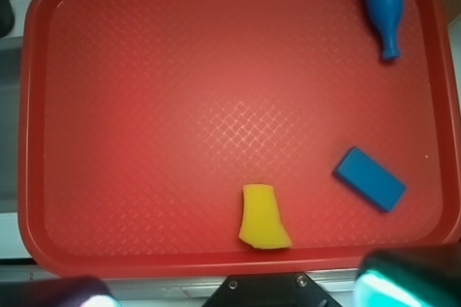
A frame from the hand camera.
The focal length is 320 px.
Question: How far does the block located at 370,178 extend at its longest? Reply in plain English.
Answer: The true length of the block located at 370,178, not its pixel size, is 7 centimeters.

